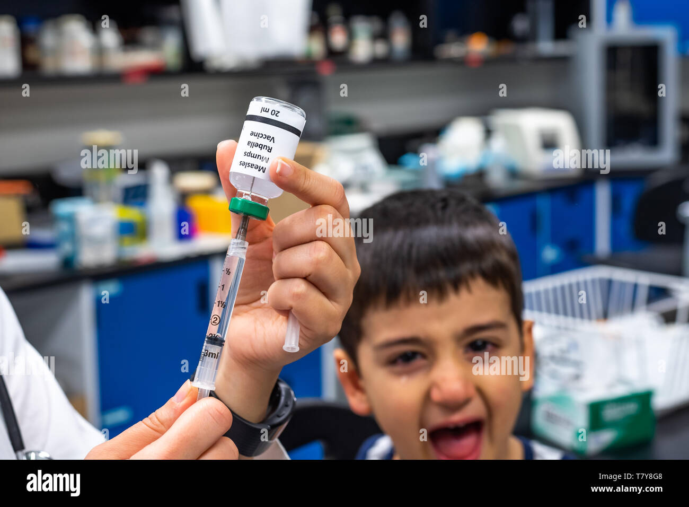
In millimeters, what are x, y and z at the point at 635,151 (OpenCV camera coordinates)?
(1336, -466, 3707)

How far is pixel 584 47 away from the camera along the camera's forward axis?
379 cm

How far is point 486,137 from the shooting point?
3.91 meters

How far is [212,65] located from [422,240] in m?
2.13

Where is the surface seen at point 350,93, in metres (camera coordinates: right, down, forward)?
(0.03, -0.70, 3.53)

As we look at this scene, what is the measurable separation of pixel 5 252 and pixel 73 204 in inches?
8.1

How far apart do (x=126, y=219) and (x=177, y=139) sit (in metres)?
0.92

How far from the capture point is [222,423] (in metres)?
0.53

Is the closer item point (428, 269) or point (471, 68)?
point (428, 269)

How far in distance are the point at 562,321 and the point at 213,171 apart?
1.90m

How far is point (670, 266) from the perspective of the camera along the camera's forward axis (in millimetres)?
2295

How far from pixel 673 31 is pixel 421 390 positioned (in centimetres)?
342

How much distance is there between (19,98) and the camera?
8.57 feet

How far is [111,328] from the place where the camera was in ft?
6.47

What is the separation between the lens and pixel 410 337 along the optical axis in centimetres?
88

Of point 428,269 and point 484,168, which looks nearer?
point 428,269

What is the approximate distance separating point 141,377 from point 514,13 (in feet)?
11.4

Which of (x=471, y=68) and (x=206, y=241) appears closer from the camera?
(x=206, y=241)

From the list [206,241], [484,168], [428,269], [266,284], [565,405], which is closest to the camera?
[266,284]

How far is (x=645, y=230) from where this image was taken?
2803mm

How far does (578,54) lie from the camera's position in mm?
3846

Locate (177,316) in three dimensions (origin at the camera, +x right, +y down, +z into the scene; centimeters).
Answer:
(-34, 13, 162)

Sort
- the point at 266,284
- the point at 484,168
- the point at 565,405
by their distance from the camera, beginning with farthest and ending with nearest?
the point at 484,168 > the point at 565,405 > the point at 266,284
